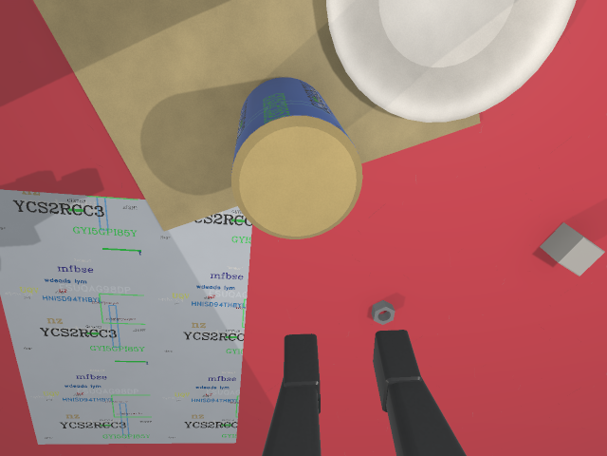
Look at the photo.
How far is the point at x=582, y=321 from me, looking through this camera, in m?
0.447m
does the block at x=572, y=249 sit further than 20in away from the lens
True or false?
False
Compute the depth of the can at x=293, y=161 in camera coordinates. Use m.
0.204m
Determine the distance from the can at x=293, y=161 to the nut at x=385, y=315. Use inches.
10.0in
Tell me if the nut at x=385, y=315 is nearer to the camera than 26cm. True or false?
False
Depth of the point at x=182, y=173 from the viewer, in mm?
328mm
